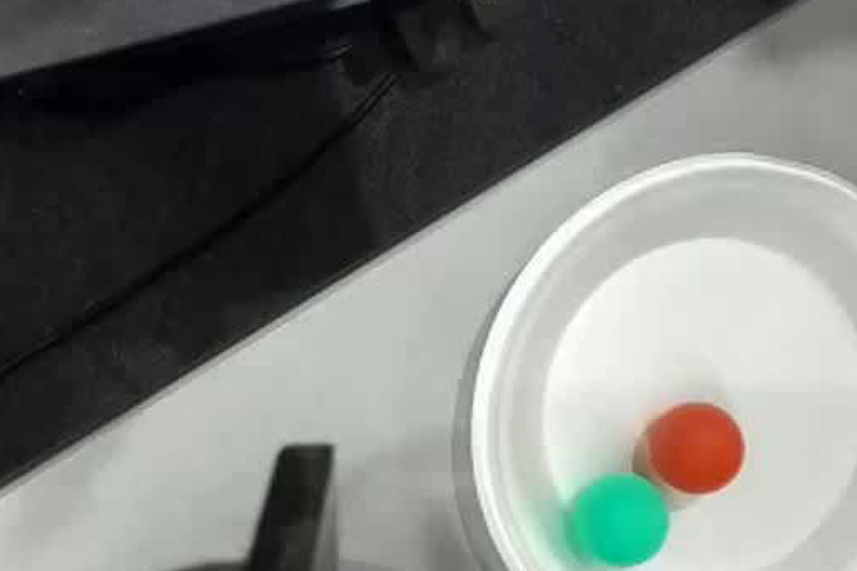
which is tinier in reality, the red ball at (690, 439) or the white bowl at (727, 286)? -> the red ball
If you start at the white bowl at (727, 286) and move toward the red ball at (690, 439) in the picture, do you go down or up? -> down
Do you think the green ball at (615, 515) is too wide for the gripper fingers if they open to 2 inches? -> no
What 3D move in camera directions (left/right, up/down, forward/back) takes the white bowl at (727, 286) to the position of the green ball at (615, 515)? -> left: 2.1 inches, down: 3.7 inches and back: 1.5 inches
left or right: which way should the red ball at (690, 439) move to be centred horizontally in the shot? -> left
